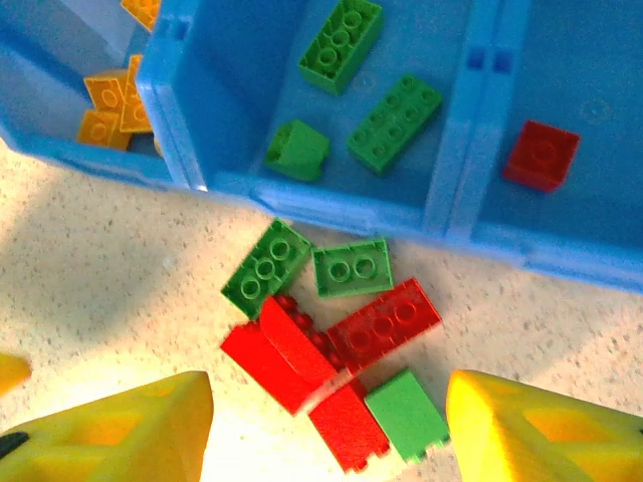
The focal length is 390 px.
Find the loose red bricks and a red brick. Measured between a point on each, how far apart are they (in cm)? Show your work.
Loose red bricks: pixel (382, 323), depth: about 23.8 cm
Red brick: pixel (541, 155), depth: about 23.4 cm
Offset in the image plane: about 13.9 cm
Depth offset = 23.8 - 23.4 = 0.4 cm
Total distance = sqrt(offset in the image plane^2 + depth offset^2) = sqrt(13.9^2 + 0.4^2) = 13.9 cm
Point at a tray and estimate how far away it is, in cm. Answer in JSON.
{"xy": [301, 196], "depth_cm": 22.6}
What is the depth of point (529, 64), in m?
0.262
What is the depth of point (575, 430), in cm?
7.0
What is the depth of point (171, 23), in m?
0.197
